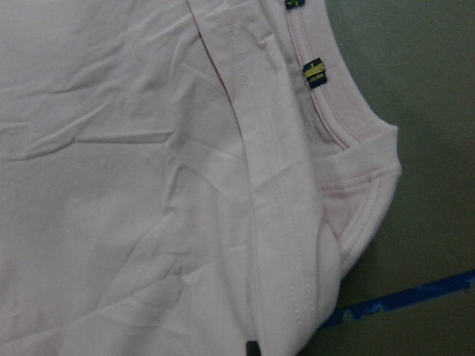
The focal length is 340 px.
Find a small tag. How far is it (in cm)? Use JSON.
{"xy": [314, 70], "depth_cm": 21.1}
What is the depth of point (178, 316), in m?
0.213
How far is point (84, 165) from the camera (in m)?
0.234
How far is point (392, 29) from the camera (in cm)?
20.8
